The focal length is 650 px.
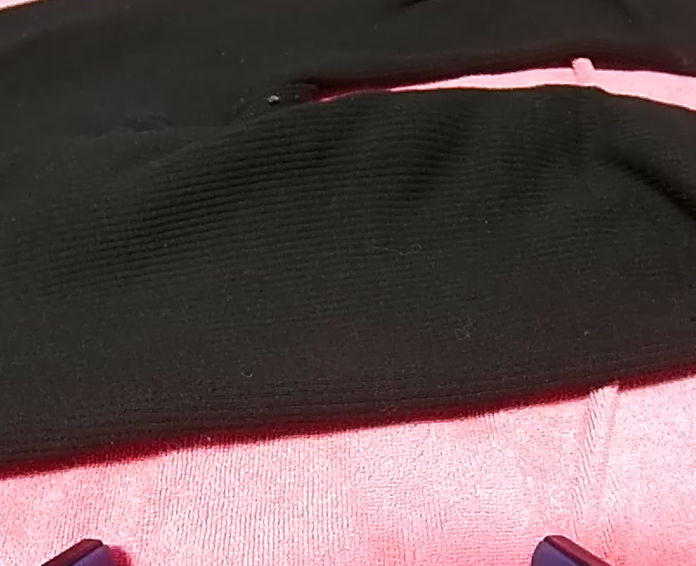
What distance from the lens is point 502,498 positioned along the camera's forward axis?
0.518 ft

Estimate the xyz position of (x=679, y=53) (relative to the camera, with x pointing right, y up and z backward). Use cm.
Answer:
(17.9, 13.1, -30.3)

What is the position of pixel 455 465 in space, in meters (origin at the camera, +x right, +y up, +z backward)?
(0.029, -0.048, -0.164)

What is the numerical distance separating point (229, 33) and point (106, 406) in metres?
0.20

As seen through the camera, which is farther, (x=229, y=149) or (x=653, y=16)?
(x=653, y=16)

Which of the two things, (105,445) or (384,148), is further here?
(384,148)

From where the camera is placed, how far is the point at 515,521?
15.4 centimetres

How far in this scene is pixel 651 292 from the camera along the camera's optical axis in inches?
7.58

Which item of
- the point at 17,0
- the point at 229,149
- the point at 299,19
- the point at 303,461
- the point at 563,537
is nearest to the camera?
the point at 563,537

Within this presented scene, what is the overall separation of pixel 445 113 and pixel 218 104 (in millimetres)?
93

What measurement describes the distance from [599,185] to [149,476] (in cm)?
18.2

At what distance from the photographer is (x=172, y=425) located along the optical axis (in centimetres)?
16.4

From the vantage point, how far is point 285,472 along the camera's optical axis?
0.16 metres

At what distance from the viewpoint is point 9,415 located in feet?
0.53

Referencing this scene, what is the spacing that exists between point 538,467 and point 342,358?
0.201 ft

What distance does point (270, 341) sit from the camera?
17.8 cm

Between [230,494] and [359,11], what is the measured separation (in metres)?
0.25

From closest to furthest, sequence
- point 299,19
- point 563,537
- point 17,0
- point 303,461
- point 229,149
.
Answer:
point 563,537 < point 303,461 < point 229,149 < point 299,19 < point 17,0

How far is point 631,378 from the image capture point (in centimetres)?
18.1

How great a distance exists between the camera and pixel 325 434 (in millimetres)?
169

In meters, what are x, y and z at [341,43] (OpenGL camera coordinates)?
(-0.002, 0.113, -0.289)

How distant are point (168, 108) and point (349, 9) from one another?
115 mm

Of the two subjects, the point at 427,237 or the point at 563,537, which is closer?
the point at 563,537
